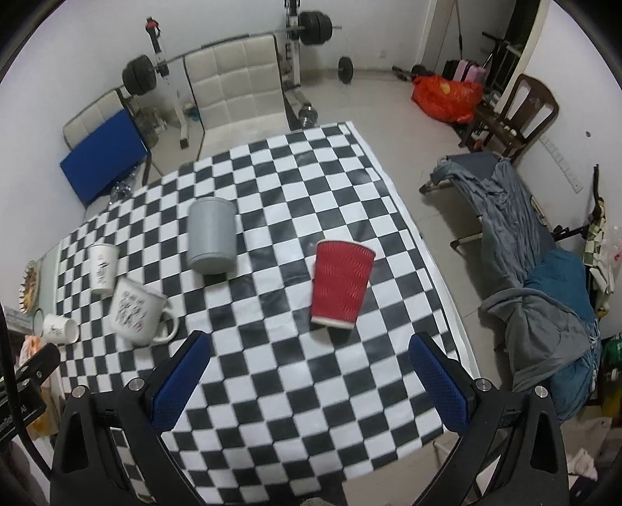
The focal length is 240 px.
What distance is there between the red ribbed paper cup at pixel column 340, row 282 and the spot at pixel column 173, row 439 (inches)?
15.4
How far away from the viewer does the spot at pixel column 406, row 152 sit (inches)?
58.7
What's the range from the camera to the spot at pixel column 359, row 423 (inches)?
12.0
